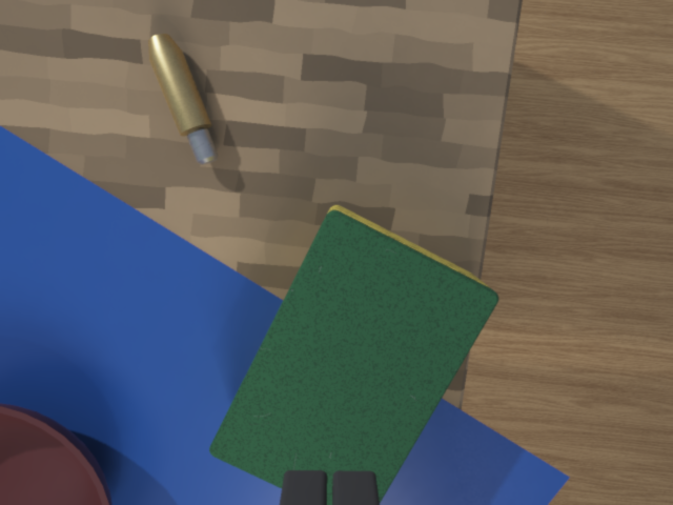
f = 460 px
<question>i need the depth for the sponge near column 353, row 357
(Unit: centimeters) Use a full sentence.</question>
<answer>The z-distance from the camera to the sponge near column 353, row 357 is 17.3 centimetres.</answer>
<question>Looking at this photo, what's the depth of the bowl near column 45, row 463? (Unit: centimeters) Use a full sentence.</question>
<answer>In camera coordinates, the bowl near column 45, row 463 has a depth of 21.9 centimetres.</answer>
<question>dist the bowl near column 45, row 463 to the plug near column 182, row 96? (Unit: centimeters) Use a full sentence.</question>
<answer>Measured point to point, the bowl near column 45, row 463 and the plug near column 182, row 96 are 18.5 centimetres apart.</answer>
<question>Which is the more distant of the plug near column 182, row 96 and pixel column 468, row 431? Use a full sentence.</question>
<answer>Given the plug near column 182, row 96 and pixel column 468, row 431, the farther one from the lens is pixel column 468, row 431.</answer>
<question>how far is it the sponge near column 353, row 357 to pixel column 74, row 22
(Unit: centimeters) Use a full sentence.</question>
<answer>distance from the sponge near column 353, row 357 to pixel column 74, row 22 is roughly 17.9 centimetres</answer>
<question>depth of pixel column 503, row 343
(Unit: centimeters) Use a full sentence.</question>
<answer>Measured from the camera, pixel column 503, row 343 is 108.1 centimetres away.</answer>
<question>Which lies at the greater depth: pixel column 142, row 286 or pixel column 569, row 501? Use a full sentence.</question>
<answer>Of pixel column 142, row 286 and pixel column 569, row 501, the more remote from the camera is pixel column 569, row 501.</answer>
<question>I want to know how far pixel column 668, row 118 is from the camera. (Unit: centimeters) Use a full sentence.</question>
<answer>From the viewpoint of this photo, pixel column 668, row 118 is 99.0 centimetres away.</answer>
